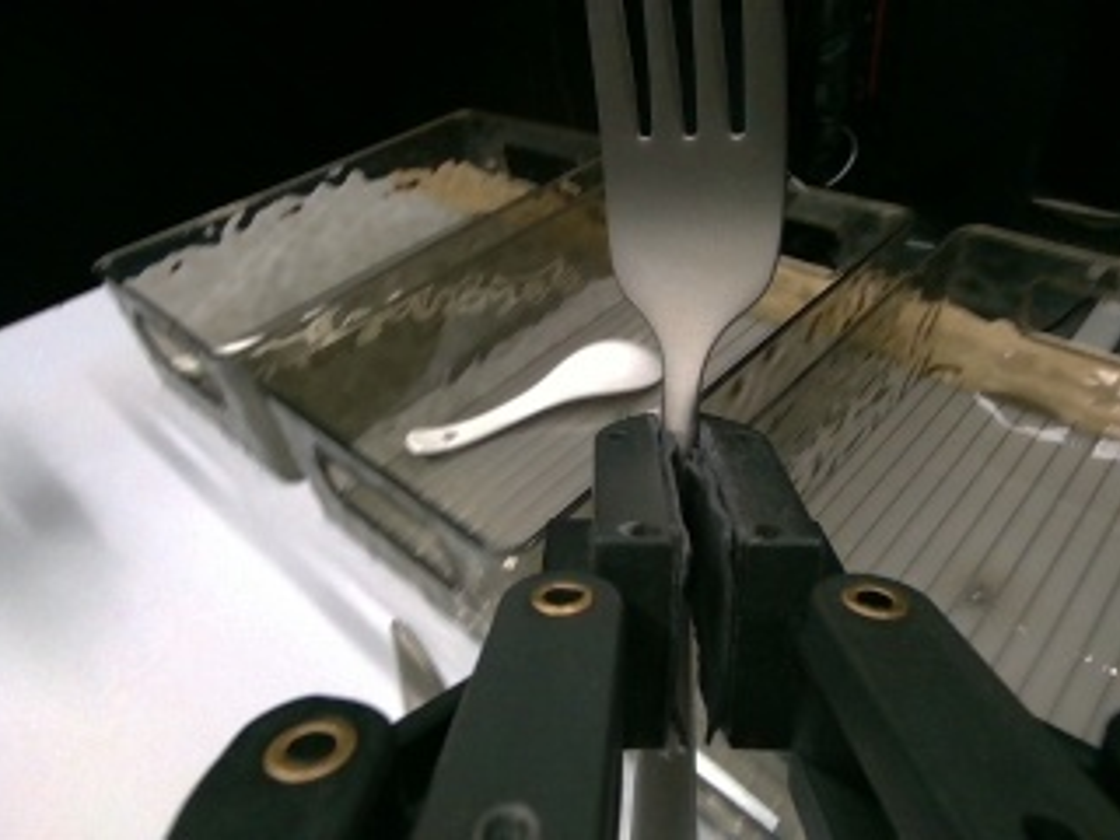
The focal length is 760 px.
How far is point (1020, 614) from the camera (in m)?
0.267
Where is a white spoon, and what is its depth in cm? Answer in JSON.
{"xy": [617, 365], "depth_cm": 38.6}
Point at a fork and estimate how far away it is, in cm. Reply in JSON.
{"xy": [694, 169], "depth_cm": 8.6}
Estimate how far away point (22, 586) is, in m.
0.336
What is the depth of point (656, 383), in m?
0.384
